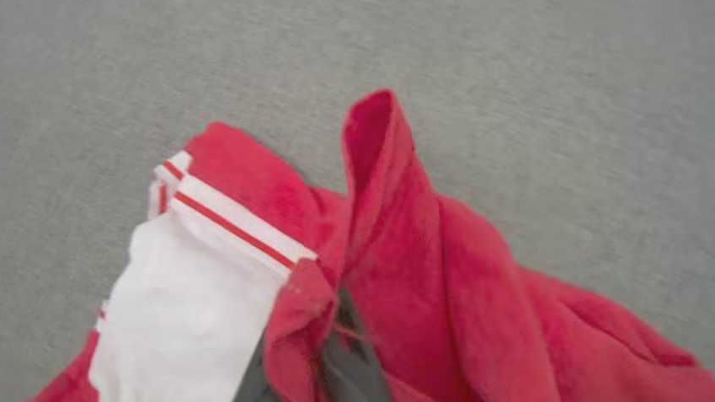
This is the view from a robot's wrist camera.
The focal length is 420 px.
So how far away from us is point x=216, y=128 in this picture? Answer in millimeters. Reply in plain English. The camera sees point x=216, y=128 at a depth of 200 mm.
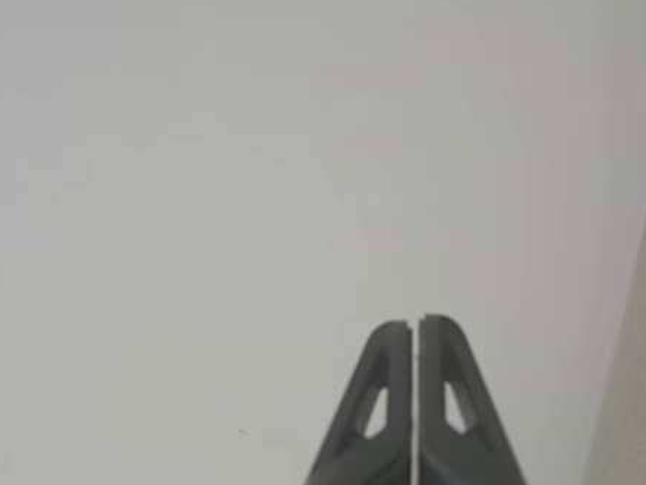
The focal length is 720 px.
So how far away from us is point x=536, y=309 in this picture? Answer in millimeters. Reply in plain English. The camera sees point x=536, y=309 at a depth of 590 mm.
